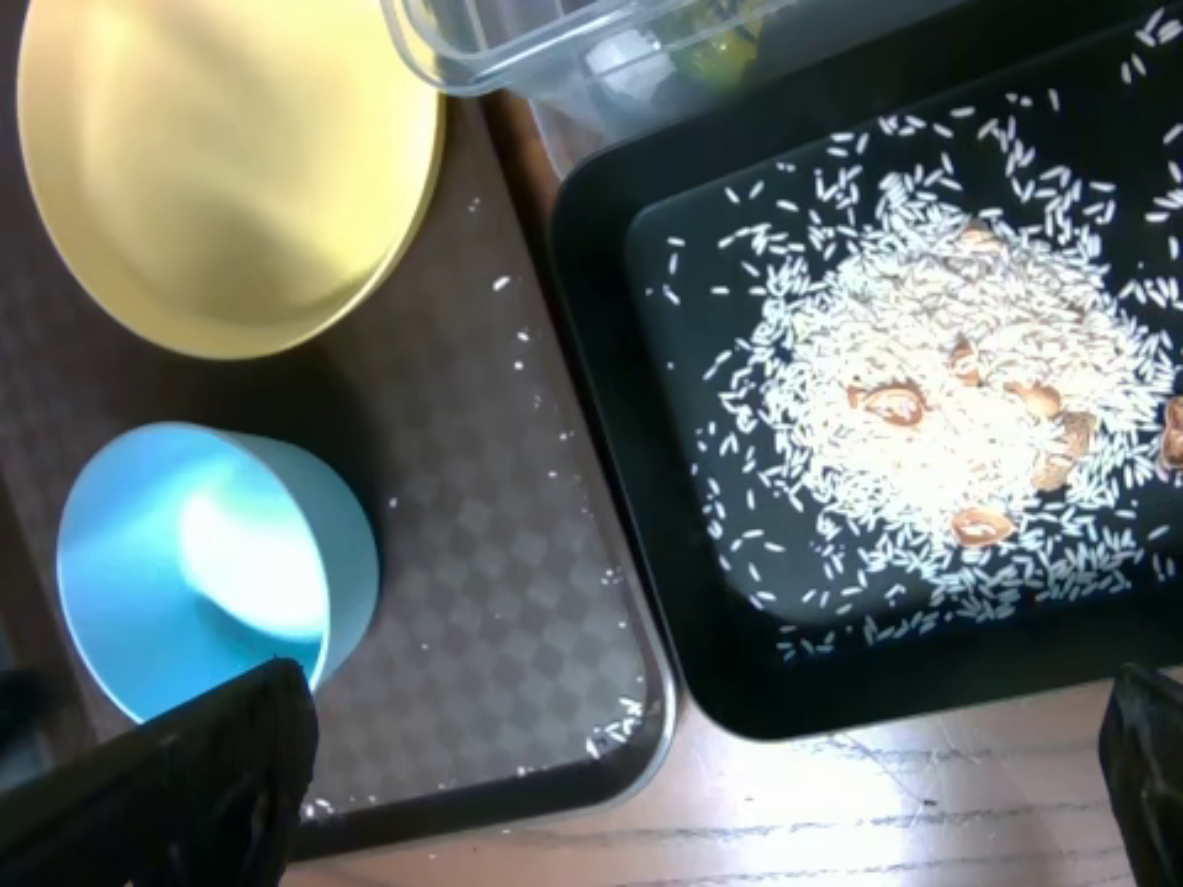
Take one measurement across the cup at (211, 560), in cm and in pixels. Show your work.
Actual size ~ 12.2 cm
Endpoints: (60, 589), (370, 530)
Size in the image = sqrt((370 - 60)**2 + (589 - 530)**2) = 316 px
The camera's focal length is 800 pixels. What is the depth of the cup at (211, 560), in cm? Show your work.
Depth = focal length * actual size / size in the image = 800 * 12.2 / 316 = 30.9 cm
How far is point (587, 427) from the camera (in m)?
0.29
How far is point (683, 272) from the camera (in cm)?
27.3
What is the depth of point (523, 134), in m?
0.28
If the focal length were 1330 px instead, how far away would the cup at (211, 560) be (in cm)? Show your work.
Depth = focal length * actual size / size in the image = 1330 * 12.2 / 316 = 51.3 cm
